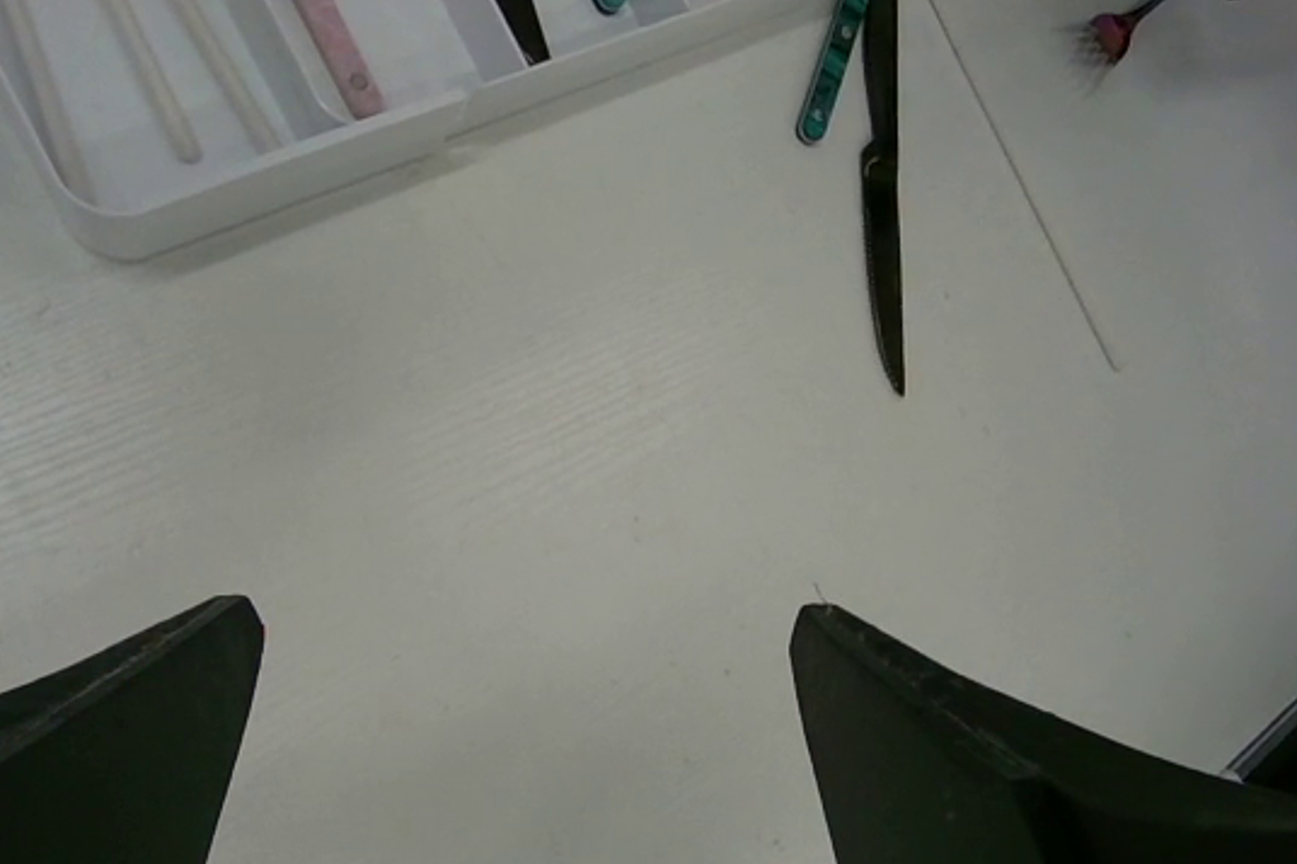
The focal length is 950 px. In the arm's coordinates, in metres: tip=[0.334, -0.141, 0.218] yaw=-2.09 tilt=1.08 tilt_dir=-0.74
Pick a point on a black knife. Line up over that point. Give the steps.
Black knife: at (879, 37)
Spot straight below the gripper: (331, 643)
Error right in the picture ≈ 0.240 m
Error up in the picture ≈ 0.288 m
Picture right, in the arm's axes = (cos(yaw), sin(yaw)) = (cos(-2.09), sin(-2.09)) = (-0.496, -0.868)
Picture up, in the arm's axes = (-sin(yaw), cos(yaw)) = (0.868, -0.496)
Move = error right · picture right + error up · picture up = 0.240 · (-0.496, -0.868) + 0.288 · (0.868, -0.496) = (0.131, -0.351) m
Target = tip + move = (0.334, -0.141) + (0.131, -0.351) = (0.465, -0.492) m
Distance to move = √(0.131² + (-0.351)²) = 0.375 m
Lined up before moving (within 0.02 m)? 0.375 ≥ 0.02, so no
